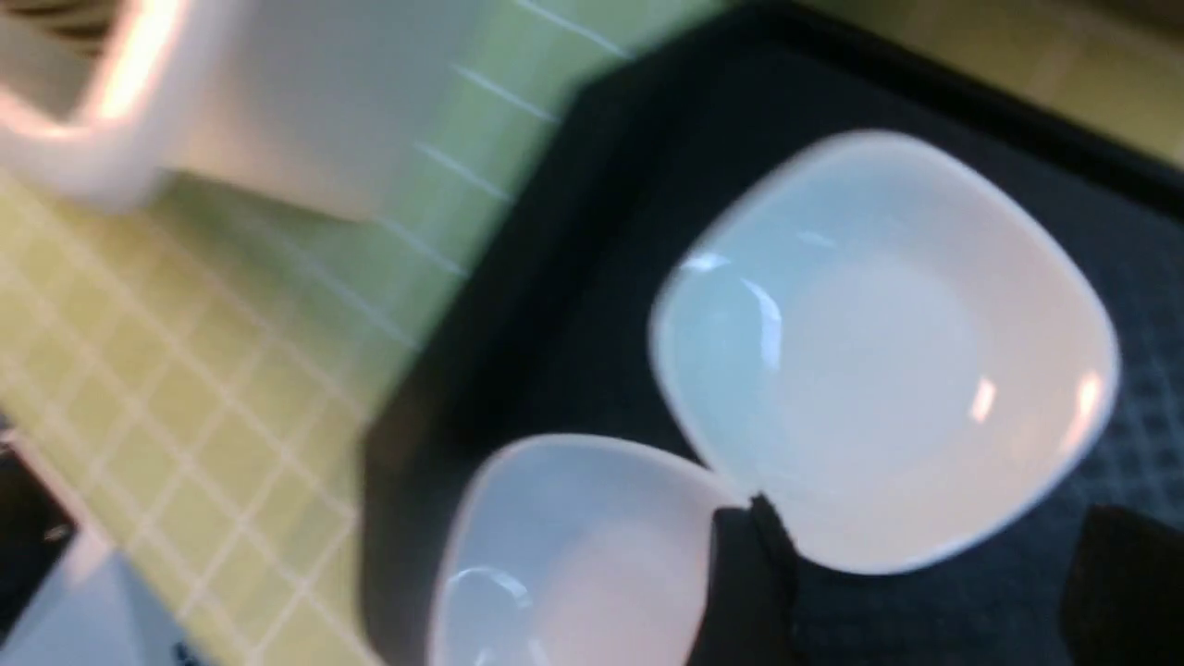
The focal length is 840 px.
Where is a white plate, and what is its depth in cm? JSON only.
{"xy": [885, 350], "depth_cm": 29.7}
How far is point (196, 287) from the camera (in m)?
0.434
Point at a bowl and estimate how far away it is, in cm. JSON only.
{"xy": [577, 553], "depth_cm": 32.4}
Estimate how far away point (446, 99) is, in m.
0.390
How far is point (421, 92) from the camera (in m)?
0.374
